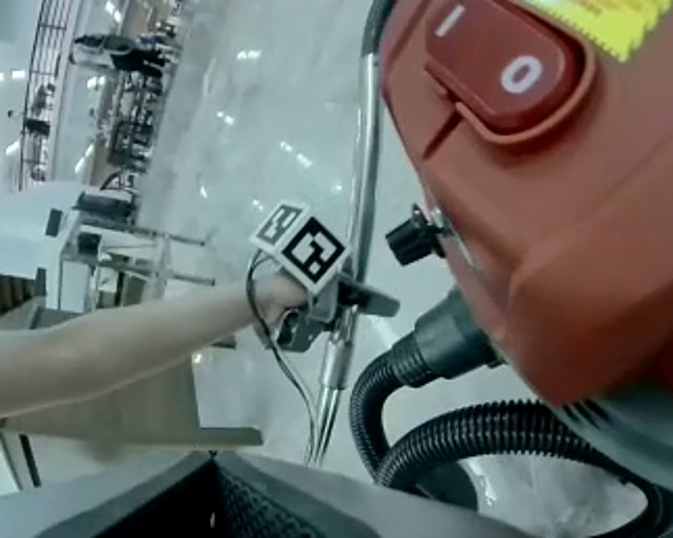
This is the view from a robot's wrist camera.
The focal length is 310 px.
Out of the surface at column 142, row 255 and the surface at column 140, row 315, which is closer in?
surface at column 140, row 315
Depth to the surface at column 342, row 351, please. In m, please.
0.46
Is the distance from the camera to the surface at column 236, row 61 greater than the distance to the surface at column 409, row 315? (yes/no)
Yes.
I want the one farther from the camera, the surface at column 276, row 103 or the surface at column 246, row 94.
surface at column 246, row 94
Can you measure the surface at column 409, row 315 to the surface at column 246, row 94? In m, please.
1.60
